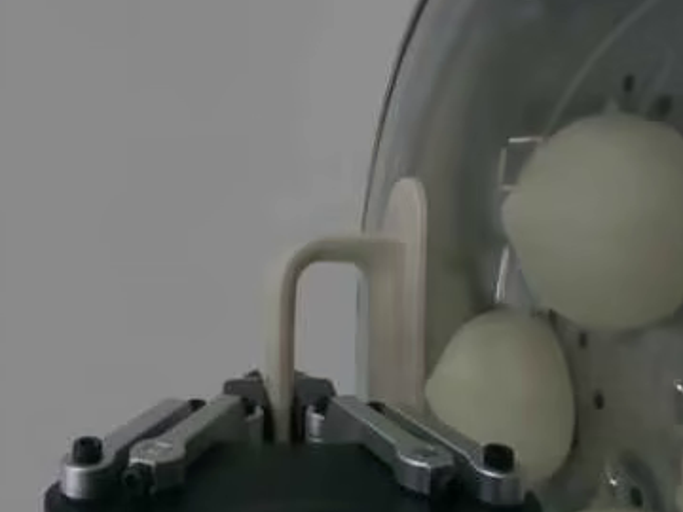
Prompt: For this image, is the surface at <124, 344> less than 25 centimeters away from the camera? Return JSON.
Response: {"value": false}

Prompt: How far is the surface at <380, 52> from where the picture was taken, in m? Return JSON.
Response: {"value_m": 0.516}

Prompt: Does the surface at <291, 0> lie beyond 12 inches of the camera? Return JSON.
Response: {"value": true}

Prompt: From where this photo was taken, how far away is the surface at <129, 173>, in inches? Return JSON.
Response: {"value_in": 19.3}

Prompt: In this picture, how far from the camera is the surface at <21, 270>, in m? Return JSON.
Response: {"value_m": 0.482}

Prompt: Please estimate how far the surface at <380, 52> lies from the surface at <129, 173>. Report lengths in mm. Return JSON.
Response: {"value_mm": 229}

